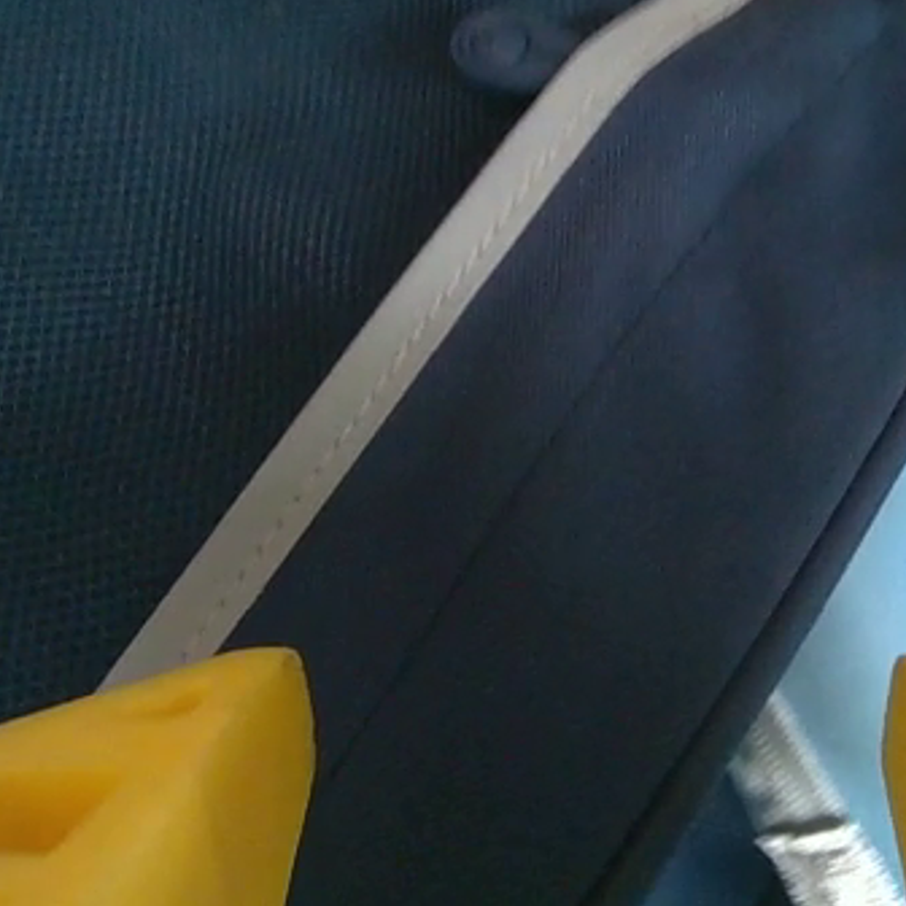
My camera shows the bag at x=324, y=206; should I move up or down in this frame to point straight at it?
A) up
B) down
A
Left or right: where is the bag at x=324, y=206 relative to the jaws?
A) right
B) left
B
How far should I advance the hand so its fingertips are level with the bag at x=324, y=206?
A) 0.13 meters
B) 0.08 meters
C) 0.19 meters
B
